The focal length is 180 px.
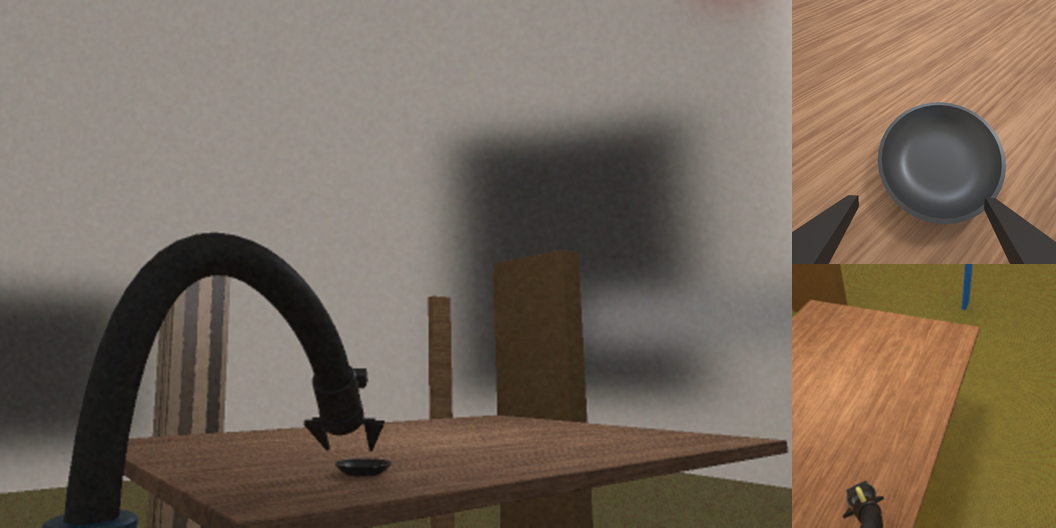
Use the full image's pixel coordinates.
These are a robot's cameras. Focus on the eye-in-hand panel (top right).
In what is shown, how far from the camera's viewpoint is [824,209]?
0.435 ft

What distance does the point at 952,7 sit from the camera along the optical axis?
0.266m

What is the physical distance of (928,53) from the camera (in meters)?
0.216

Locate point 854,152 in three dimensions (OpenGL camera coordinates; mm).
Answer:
(-60, -17, -154)

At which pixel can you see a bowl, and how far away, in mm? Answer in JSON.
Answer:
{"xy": [941, 162], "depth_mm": 146}

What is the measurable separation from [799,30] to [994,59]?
0.829ft

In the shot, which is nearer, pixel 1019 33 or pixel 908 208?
pixel 908 208

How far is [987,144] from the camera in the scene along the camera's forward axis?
0.477ft

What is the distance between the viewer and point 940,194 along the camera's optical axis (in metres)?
0.134

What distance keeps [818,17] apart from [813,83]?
0.126 metres

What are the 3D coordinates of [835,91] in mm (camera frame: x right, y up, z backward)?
(-92, 42, -186)

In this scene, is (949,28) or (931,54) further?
(949,28)

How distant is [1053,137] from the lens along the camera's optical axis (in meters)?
0.164

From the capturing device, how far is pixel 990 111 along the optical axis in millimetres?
177

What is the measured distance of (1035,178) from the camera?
146 millimetres

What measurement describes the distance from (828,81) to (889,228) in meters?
0.160

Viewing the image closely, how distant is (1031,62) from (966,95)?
98 millimetres

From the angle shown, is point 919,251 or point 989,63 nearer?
point 919,251
